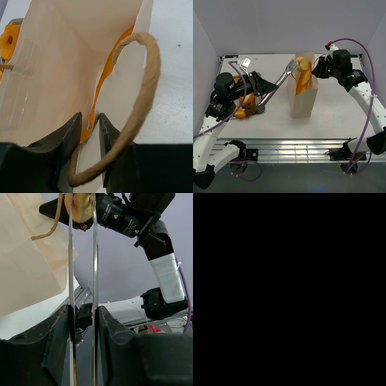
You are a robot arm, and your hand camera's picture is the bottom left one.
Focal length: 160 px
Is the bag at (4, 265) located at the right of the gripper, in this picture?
no
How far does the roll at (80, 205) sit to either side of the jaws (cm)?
1.2 cm left, more or less.
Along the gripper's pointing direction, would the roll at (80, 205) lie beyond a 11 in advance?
no
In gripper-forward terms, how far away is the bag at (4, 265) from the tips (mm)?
115 mm along the approach axis.
